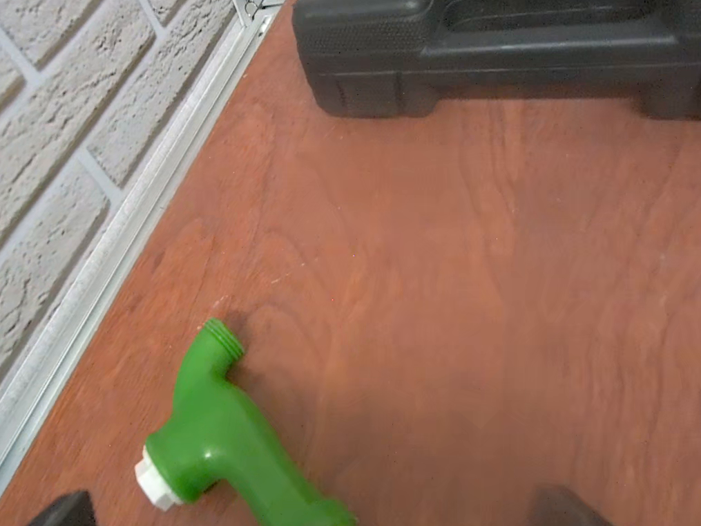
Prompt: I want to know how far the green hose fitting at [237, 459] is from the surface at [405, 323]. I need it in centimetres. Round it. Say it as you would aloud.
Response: Eight centimetres

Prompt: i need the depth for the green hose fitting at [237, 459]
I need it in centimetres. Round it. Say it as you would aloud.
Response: Sixteen centimetres

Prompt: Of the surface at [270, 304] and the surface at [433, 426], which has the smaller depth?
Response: The surface at [433, 426]

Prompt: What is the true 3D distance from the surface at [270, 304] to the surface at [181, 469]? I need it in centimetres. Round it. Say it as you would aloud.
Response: Eight centimetres

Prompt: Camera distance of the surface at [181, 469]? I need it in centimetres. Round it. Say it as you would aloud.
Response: Sixteen centimetres

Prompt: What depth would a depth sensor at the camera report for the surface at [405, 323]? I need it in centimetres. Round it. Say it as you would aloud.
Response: Twenty centimetres

